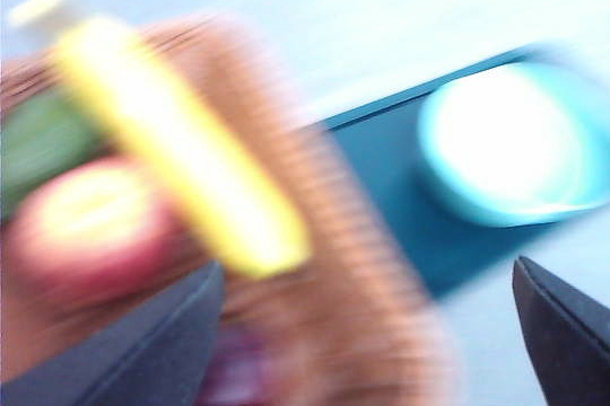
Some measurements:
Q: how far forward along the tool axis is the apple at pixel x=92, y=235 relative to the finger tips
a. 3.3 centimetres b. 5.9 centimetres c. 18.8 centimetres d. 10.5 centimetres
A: d.
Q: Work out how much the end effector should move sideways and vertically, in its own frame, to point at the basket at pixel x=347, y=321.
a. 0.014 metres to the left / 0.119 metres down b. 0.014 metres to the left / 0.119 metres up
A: a.
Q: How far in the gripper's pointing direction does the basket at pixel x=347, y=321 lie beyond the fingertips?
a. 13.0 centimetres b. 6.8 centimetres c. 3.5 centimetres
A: a.
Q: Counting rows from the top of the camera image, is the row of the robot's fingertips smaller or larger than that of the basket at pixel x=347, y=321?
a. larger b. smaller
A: b.
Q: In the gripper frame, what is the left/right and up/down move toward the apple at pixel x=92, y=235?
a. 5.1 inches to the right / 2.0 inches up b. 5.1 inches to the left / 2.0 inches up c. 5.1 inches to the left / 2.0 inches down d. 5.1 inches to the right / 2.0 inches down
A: c.
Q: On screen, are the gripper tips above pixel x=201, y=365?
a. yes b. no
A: a.
